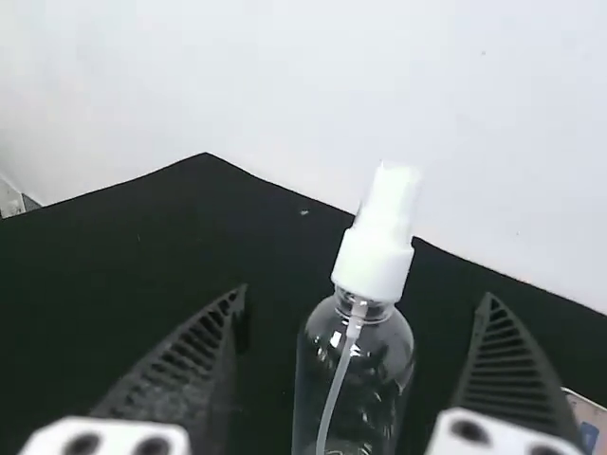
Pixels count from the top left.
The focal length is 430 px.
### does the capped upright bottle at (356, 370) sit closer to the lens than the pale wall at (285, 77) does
yes

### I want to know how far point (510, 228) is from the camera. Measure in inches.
approx. 13.3 in

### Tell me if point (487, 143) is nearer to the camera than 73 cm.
yes

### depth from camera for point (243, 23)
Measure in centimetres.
approx. 40.2 cm

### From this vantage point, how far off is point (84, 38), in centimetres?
approx. 56.0 cm

